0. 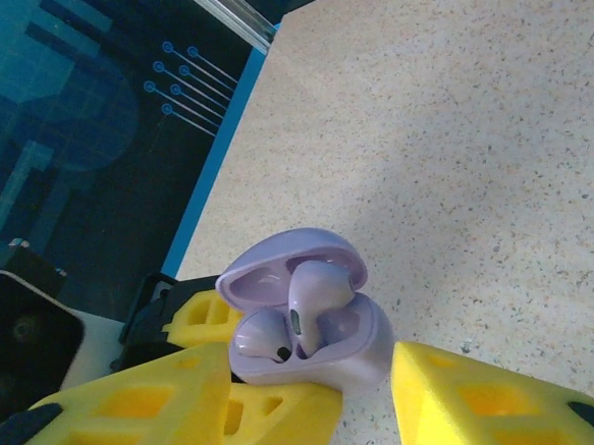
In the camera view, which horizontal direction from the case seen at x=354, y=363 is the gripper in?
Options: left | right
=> left
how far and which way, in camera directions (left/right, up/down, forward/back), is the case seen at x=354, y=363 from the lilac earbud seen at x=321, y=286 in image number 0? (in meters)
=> right 0.008 m, down 0.020 m, forward 0.001 m
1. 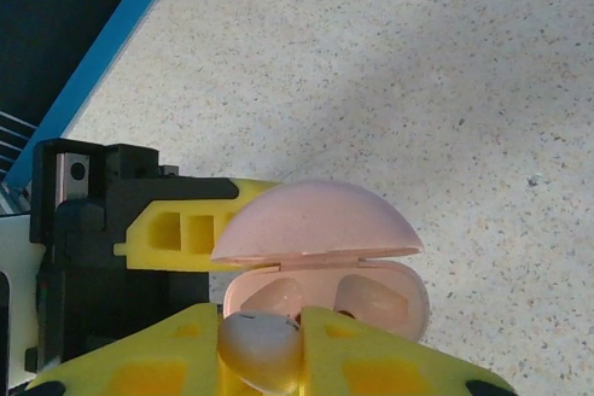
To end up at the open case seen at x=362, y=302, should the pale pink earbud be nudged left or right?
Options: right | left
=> right
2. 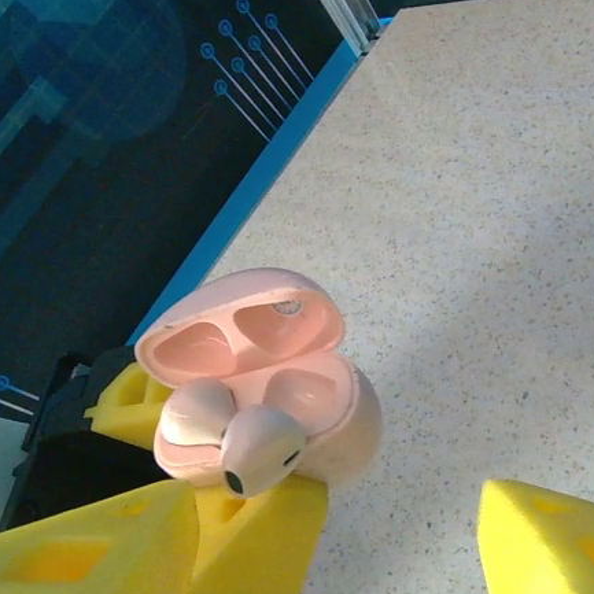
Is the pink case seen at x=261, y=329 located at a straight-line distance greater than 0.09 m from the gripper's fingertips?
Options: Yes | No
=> No
